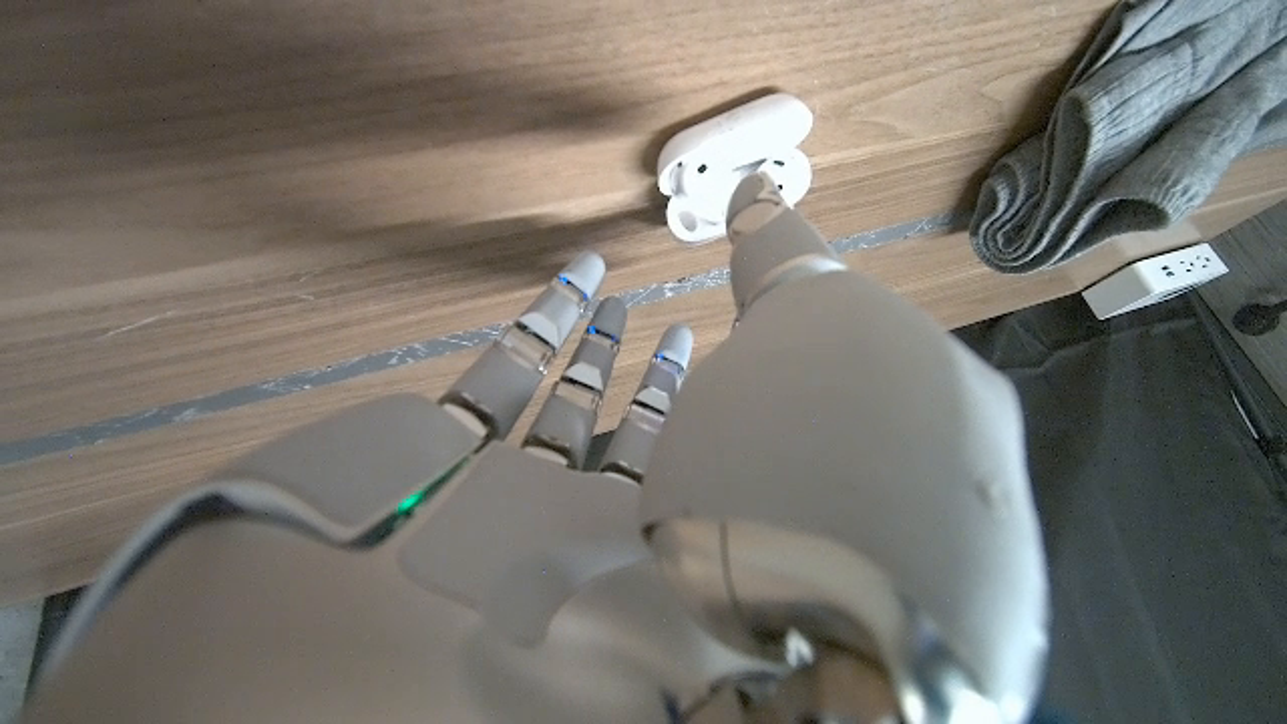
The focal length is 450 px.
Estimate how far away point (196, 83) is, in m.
0.112
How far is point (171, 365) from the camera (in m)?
0.196
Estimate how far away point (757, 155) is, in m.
0.169
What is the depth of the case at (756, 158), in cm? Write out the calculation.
Physical size ≈ 5.6 cm
Edges: (669, 198), (805, 137)
Size in pixels = √((805 − 669)² + (198 − 137)²) = 149 px
Distance = focal length × physical size / size in pixels = 450 × 5.6 / 149 = 16.9 cm
